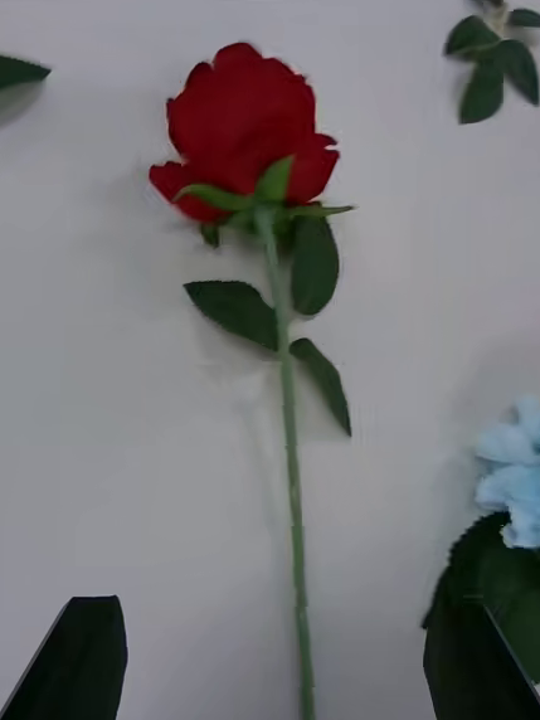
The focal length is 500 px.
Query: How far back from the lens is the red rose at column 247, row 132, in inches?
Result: Its depth is about 8.6 inches.
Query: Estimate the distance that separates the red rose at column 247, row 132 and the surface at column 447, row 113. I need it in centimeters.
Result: It's about 21.9 centimeters.
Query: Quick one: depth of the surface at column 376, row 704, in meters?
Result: Looks like 0.235 meters.
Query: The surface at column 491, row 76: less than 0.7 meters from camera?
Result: yep
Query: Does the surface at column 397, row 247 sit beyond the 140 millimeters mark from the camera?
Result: yep
